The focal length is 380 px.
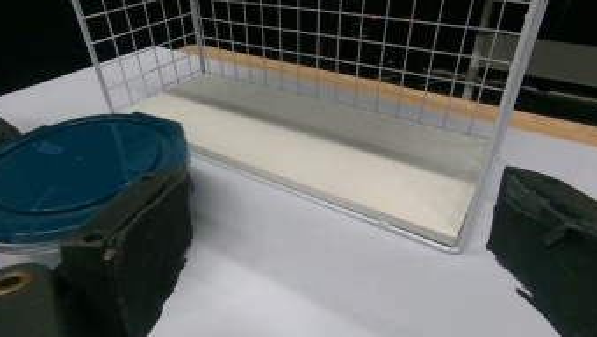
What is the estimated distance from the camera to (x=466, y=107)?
0.461m

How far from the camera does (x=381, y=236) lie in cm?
29.6

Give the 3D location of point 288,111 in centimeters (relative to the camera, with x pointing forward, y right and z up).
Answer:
(44.3, -1.1, 6.6)

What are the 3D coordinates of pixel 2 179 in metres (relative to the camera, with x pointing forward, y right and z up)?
(0.249, -0.192, -0.007)

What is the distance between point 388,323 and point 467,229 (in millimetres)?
93

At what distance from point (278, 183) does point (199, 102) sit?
0.184m

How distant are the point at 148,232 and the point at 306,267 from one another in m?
0.208

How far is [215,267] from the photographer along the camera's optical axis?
0.895 ft

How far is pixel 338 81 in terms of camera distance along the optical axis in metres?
0.522

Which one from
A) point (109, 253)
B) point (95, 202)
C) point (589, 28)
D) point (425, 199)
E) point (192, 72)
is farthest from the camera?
point (589, 28)

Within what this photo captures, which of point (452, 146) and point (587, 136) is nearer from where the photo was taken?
point (452, 146)

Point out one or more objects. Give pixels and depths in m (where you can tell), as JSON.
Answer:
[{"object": "white table", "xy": [327, 308], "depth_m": 0.243}, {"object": "blue lid", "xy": [64, 176], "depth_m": 0.250}, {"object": "white wire basket", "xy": [327, 71]}]

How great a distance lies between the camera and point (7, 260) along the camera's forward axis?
0.675 feet

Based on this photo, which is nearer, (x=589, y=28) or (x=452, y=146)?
(x=452, y=146)

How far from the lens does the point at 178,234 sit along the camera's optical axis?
87mm

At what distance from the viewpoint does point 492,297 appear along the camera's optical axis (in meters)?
0.247

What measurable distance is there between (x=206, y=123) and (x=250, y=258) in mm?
198

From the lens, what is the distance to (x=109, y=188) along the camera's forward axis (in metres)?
0.239
